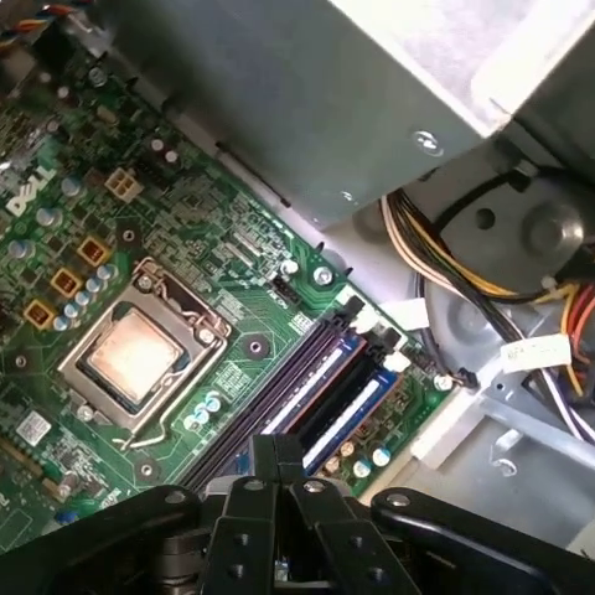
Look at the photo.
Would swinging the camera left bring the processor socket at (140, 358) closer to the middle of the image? yes
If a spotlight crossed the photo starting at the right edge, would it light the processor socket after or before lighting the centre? after
